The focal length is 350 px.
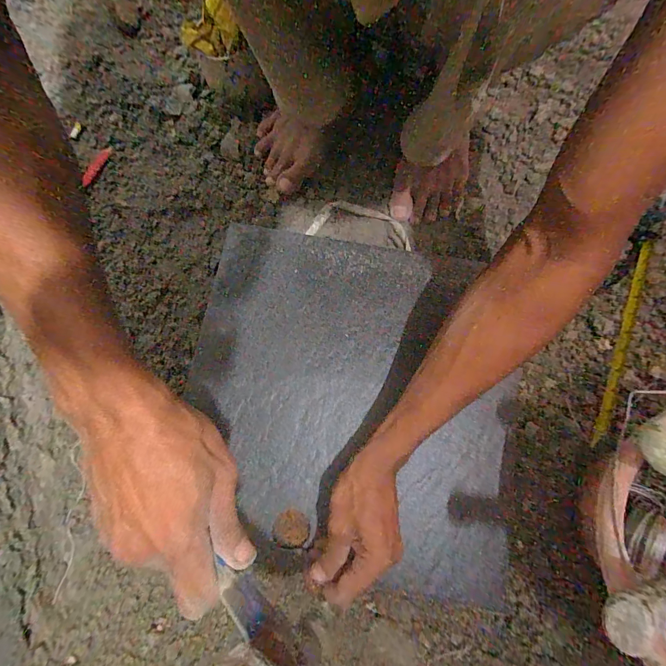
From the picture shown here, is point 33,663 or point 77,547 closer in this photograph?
point 33,663

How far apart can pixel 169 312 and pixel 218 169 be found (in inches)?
8.54

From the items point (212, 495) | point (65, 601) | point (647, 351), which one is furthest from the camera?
point (647, 351)

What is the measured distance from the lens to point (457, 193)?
1.665 feet

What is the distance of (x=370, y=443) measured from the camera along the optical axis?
358 millimetres

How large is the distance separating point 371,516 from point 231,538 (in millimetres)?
147

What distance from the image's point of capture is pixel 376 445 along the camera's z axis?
1.159 ft

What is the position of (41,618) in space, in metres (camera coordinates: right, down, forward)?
(-0.295, 0.289, 0.357)

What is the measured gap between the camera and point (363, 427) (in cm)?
41.6

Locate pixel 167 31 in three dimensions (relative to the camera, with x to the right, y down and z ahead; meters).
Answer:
(-0.272, -0.496, 0.581)

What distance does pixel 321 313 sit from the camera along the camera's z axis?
453mm

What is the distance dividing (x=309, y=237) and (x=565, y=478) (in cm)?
42.6

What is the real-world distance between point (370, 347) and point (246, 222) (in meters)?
0.248

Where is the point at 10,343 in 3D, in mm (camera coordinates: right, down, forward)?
(-407, 13, 445)

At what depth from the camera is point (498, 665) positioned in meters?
0.364

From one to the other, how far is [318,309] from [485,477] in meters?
0.281

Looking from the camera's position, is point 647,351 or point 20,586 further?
point 647,351

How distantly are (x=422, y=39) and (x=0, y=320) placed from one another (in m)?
0.651

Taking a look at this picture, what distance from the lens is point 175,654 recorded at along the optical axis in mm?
372

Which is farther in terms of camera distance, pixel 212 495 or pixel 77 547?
pixel 77 547

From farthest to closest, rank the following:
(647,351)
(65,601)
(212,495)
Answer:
(647,351)
(65,601)
(212,495)

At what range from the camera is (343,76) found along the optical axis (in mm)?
473

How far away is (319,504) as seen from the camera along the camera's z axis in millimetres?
398
